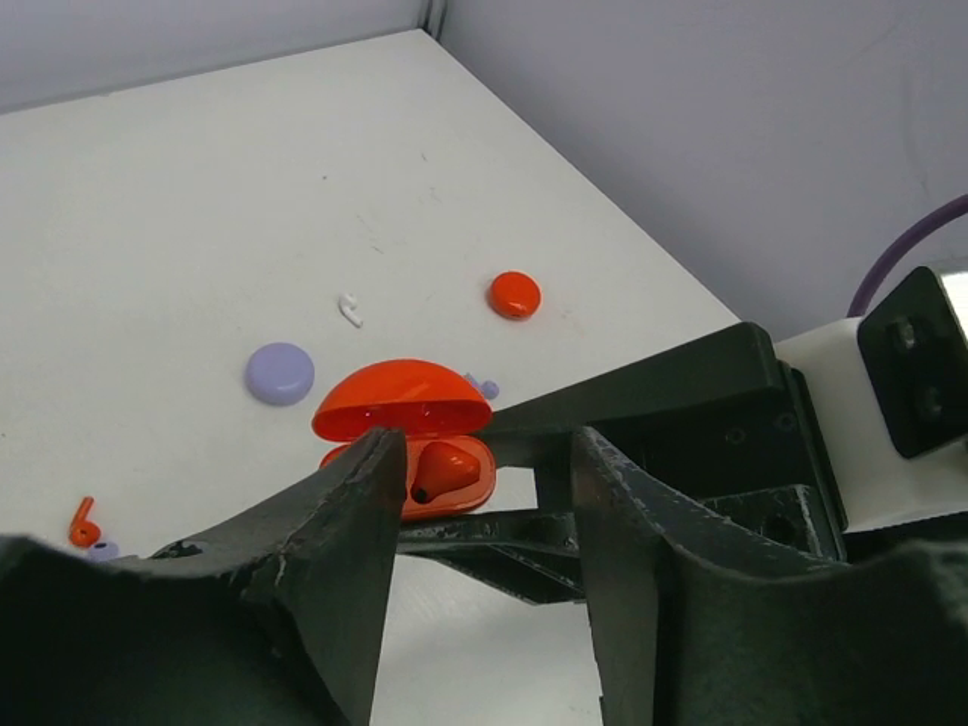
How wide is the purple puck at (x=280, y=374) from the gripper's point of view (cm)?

approx. 4.9 cm

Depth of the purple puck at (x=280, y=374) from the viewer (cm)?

approx. 44.3 cm

